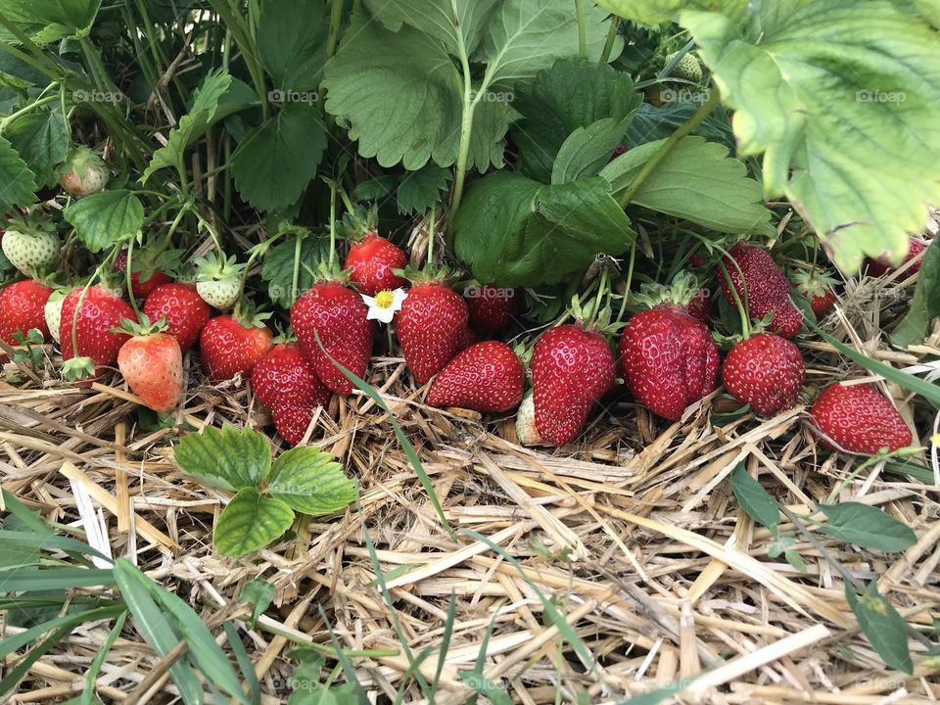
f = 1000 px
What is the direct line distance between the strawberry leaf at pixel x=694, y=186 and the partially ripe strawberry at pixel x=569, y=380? 0.08 meters
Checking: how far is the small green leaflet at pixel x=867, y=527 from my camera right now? 0.32 meters
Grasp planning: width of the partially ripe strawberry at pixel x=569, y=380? 0.03 meters
